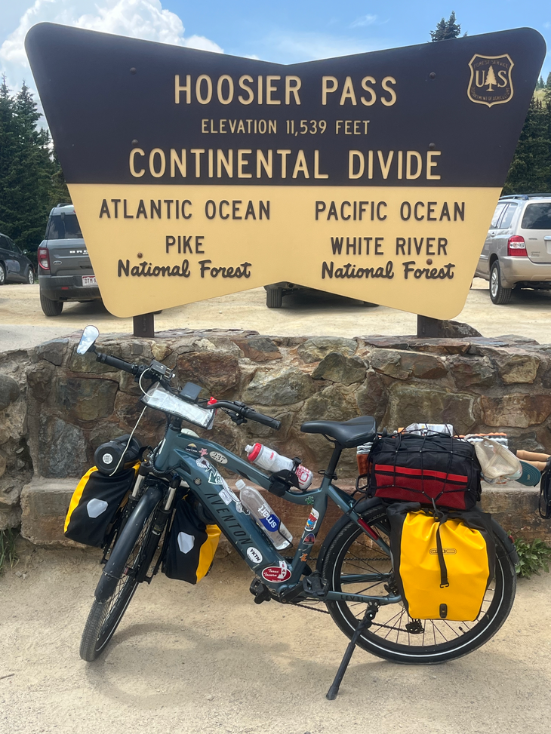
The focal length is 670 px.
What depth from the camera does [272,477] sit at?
263cm

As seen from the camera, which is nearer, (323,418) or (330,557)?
(330,557)

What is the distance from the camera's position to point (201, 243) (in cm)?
330

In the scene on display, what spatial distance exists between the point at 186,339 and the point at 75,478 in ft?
3.02

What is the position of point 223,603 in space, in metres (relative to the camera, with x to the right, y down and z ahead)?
(-0.25, 1.11, 3.15)

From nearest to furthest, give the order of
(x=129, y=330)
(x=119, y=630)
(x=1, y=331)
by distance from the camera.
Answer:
(x=119, y=630) → (x=1, y=331) → (x=129, y=330)

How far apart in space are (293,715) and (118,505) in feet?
3.34

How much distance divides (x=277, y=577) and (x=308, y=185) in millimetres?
1827

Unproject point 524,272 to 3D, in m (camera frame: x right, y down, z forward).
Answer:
(3.94, -1.50, 10.59)

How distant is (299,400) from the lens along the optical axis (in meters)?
3.38

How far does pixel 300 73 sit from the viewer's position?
3188mm

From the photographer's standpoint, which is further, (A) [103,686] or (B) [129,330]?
(B) [129,330]

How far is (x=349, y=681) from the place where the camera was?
2.58m

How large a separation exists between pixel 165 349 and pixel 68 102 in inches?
49.4

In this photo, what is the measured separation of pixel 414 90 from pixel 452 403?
153cm

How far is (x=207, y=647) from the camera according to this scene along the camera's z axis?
2818 mm

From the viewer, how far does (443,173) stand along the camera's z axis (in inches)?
127

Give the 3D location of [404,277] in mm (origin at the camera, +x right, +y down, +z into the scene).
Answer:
(644, -443, 3320)

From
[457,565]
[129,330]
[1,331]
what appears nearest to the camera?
[457,565]

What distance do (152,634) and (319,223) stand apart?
80.6 inches

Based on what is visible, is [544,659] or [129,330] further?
[129,330]

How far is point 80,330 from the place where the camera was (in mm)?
3812

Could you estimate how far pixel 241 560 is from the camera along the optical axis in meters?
3.37
